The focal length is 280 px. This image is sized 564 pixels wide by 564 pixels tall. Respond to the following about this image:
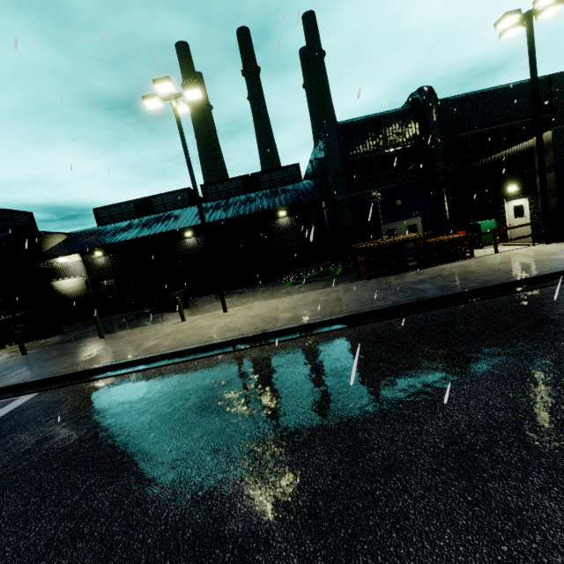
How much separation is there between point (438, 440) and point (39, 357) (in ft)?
50.9

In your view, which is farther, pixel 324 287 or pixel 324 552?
pixel 324 287

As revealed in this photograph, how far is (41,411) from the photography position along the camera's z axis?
718 cm

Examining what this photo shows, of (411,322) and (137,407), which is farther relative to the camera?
(411,322)

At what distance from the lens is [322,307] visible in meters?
10.4

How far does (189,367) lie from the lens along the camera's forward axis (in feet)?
26.3

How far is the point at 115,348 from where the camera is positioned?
1102 centimetres

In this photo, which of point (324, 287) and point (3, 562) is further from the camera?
point (324, 287)

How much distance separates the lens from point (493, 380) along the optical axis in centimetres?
458

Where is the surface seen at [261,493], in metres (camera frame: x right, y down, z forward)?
(-0.25, 2.55, 3.40)

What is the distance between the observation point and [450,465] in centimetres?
323

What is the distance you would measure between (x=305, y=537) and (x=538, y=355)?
4988 mm

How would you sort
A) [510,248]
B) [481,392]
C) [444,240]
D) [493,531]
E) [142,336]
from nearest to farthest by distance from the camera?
[493,531]
[481,392]
[142,336]
[444,240]
[510,248]

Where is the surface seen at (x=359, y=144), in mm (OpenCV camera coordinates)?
(5540, -9797, 20031)

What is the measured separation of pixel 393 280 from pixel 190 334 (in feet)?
29.0

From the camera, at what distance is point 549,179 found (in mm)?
12773

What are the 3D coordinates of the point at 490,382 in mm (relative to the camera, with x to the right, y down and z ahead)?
(3349, 1621, 4531)

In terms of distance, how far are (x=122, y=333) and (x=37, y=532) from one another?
11.3 metres

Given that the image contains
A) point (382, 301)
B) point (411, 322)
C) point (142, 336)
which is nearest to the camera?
point (411, 322)

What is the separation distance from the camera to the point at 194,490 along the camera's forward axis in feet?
12.0

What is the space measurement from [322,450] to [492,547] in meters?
1.93

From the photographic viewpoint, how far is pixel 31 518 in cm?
378

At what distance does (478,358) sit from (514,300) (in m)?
3.78
